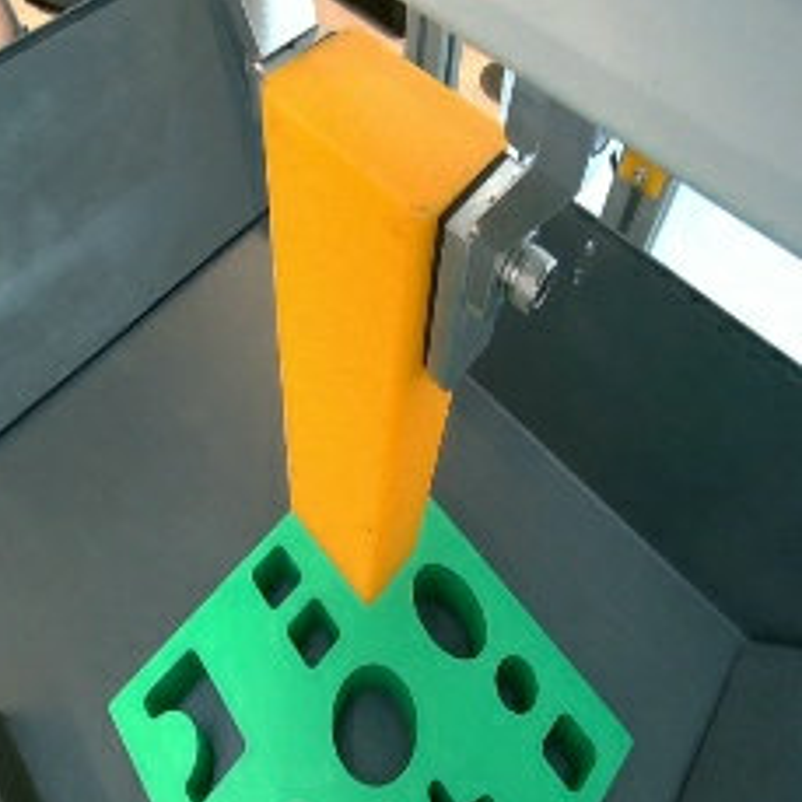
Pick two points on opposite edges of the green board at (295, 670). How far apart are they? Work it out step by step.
Real size ≈ 27.3 cm
Edges: (141, 670), (572, 670)
Apparent size = 572 - 141 = 431 px
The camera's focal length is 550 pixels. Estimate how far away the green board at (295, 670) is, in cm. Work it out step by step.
Distance = focal length * real size / apparent size = 550 * 27.3 / 431 = 34.8 cm
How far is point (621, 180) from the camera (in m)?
0.408
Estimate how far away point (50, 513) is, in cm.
45.1
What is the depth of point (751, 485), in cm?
35.8
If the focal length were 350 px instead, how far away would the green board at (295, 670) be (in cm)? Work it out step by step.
Distance = focal length * real size / apparent size = 350 * 27.3 / 431 = 22.2 cm
